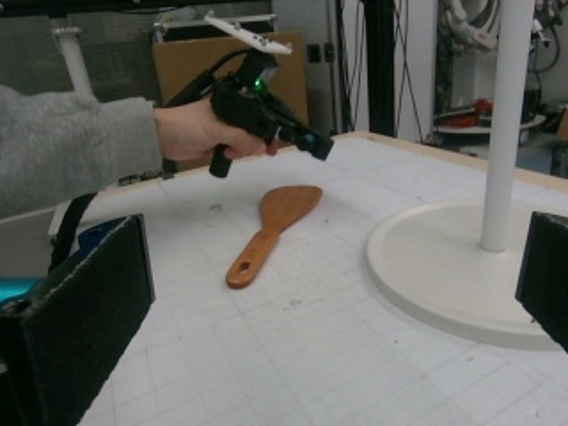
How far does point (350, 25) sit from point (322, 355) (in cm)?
166.3

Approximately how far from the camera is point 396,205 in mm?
444

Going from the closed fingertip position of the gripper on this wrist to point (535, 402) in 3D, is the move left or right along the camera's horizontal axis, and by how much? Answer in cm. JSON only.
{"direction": "right", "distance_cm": 12.0}

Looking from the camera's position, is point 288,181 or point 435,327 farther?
point 288,181

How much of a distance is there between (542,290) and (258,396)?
18.1cm

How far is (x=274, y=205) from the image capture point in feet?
1.549

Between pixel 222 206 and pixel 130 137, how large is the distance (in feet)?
0.506

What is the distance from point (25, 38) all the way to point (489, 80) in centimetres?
336.7

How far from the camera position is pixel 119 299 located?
77 millimetres

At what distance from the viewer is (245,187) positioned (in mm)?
565

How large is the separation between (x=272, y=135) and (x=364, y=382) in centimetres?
25.7

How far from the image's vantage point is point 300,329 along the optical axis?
0.889 ft

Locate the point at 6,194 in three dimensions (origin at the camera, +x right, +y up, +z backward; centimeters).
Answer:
(-23.6, 1.6, -33.1)

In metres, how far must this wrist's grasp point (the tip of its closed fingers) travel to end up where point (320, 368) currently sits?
0.153

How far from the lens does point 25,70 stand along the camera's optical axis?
2.645 meters

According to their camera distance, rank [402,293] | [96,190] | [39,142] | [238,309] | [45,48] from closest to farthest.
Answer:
[402,293], [238,309], [39,142], [96,190], [45,48]

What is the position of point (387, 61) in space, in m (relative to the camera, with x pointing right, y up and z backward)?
(0.395, 0.577, -1.452)

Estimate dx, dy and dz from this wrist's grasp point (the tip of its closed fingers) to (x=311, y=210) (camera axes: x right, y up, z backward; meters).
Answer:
(0.022, 0.010, -0.347)

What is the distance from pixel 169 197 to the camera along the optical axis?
0.562 meters

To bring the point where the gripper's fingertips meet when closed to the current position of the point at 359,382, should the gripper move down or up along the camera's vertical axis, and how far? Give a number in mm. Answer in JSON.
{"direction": "down", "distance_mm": 92}

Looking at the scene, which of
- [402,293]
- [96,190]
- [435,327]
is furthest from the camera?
[96,190]

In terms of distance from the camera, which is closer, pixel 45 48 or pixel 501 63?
pixel 501 63

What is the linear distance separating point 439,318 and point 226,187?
1.280ft

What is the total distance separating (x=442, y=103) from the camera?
312.2 centimetres

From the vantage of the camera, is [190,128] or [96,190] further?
[190,128]

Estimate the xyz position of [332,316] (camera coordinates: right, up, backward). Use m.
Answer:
(0.035, -0.075, -0.279)

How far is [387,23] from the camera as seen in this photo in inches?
55.06
